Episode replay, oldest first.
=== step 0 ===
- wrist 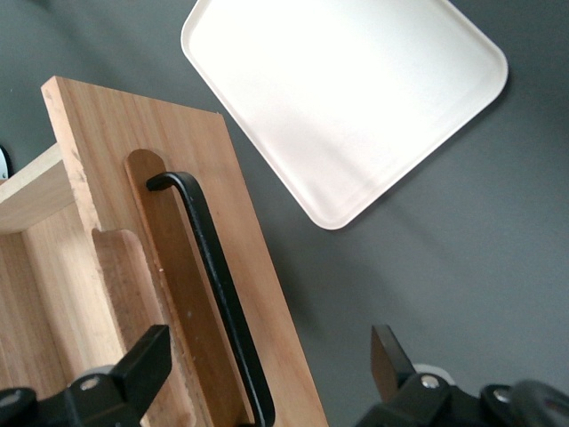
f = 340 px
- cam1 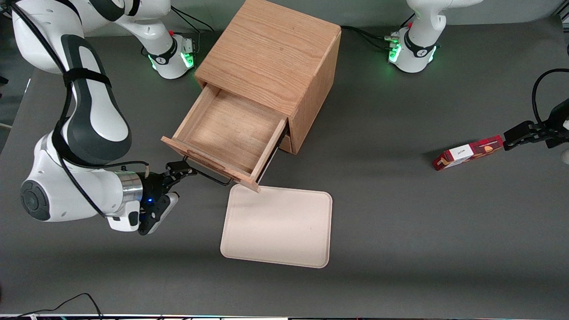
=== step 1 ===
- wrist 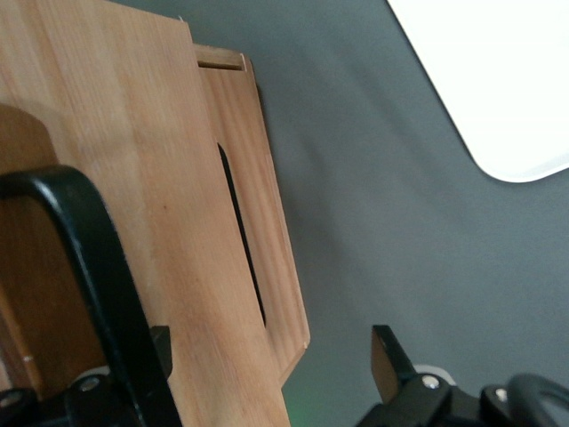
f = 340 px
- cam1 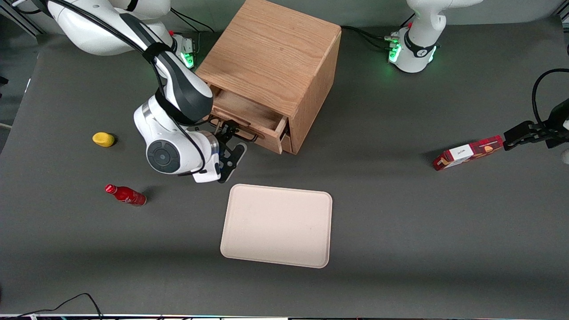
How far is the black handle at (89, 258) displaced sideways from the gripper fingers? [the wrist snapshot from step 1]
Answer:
left 0.044 m
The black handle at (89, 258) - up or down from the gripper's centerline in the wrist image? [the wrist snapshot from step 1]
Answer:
up
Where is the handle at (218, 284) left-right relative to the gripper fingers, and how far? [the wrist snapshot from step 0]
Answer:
left 0.026 m
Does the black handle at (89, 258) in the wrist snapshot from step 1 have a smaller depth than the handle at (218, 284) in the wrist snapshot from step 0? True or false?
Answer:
true
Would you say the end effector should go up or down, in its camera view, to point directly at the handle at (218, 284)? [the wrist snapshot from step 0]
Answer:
up
